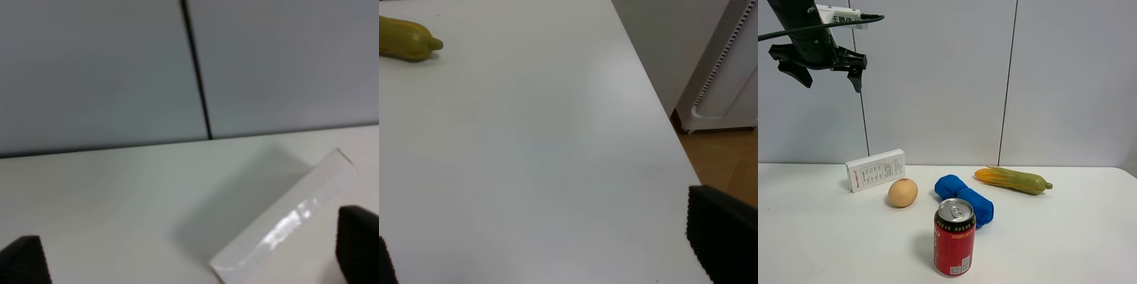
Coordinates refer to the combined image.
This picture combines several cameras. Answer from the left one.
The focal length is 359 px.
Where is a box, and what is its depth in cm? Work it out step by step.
Pixel: (289, 219)
Edge pixels: (272, 205), (295, 230)
Span in pixels = sqrt((295 - 272)**2 + (230 - 205)**2) = 34 px
True span ~ 2.7 cm
Depth = focal length * true span / span in pixels = 359 * 2.7 / 34 = 28.5 cm
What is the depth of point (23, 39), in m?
0.272
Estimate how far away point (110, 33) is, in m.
0.267
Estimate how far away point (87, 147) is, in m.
0.414
